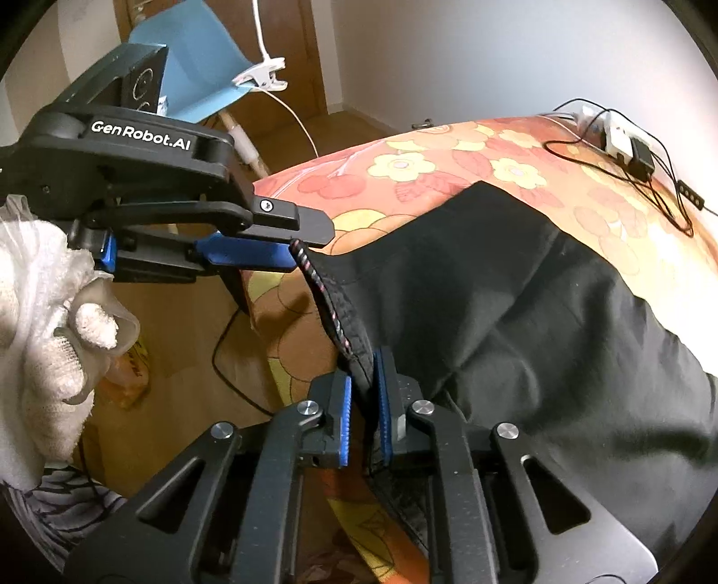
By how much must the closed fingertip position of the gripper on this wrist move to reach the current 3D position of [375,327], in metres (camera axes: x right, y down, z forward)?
(0.007, -0.015, 0.009)

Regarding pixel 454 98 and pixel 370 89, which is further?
pixel 370 89

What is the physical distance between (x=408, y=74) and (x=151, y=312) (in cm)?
123.2

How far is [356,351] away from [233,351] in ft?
1.714

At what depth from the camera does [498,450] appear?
6.0 centimetres

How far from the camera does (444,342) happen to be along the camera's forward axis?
0.420 feet

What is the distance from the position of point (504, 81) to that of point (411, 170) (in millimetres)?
640

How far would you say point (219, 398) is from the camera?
1.571ft

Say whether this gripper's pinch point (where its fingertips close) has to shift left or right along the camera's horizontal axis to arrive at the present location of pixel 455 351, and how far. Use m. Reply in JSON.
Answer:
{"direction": "right", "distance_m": 0.045}

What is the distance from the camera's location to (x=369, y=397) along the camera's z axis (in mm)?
106

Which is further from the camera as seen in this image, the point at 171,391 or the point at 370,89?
the point at 370,89

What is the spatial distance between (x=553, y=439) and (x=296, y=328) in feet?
0.482

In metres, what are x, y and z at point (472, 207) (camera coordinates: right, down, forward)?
(0.087, -0.060, 0.196)

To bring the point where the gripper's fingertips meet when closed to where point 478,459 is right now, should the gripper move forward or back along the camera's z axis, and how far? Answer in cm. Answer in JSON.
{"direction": "back", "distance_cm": 6.6}

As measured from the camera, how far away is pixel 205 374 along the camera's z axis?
1.682 feet

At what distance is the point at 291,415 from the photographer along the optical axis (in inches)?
2.99

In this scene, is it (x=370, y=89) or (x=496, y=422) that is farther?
(x=370, y=89)

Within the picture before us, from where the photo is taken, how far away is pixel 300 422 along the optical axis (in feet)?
0.240

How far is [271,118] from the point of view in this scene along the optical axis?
4.825 feet

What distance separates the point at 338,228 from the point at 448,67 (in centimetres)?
87.6

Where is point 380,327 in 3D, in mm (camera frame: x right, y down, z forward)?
(10, 21, 138)

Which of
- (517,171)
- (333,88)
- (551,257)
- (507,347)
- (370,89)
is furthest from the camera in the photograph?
(333,88)

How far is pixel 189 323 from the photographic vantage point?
23.61 inches

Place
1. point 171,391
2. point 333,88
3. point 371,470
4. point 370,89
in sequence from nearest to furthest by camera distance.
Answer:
point 371,470 → point 171,391 → point 370,89 → point 333,88

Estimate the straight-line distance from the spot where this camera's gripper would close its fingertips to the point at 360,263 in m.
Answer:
0.062

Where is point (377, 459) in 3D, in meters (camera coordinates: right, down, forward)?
(0.007, 0.071, 0.096)

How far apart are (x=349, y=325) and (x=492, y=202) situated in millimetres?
157
